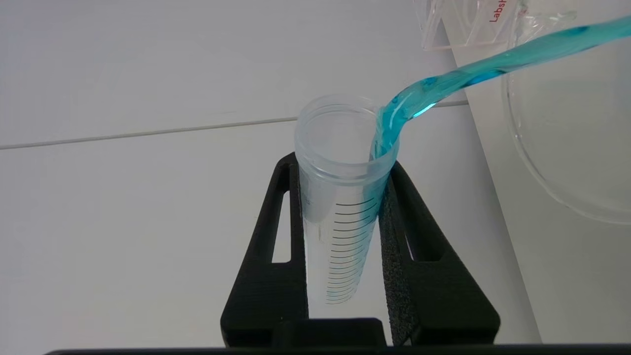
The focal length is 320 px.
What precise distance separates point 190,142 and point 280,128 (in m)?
0.12

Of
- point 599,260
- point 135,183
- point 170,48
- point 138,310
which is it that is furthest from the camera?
point 170,48

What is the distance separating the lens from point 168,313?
0.35 metres

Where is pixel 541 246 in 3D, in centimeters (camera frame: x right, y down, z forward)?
(21.0, 6.4, 29.6)

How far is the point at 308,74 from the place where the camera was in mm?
438

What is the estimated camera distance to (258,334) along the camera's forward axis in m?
0.07

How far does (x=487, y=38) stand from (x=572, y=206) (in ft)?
0.53

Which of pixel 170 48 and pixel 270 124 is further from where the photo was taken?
pixel 170 48

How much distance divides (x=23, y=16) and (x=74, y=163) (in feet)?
1.09

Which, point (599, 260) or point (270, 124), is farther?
point (270, 124)

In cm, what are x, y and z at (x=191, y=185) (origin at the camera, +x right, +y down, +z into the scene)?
(-15.6, 1.0, 39.9)

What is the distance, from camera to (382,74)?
0.43 metres

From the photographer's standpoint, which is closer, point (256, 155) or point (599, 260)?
point (599, 260)

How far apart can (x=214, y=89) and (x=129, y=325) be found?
12.19 inches

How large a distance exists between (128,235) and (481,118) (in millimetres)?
444

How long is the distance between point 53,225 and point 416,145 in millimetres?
473

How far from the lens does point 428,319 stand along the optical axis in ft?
0.21

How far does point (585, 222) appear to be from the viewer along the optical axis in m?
0.24

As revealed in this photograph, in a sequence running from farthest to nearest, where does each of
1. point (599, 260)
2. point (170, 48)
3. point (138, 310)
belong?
point (170, 48), point (138, 310), point (599, 260)

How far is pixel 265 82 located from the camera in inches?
17.31

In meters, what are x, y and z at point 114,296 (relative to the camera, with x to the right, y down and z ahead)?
(-0.233, 0.137, 0.365)

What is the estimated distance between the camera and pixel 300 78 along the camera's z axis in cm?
43.6

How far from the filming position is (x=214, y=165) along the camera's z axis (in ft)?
1.33
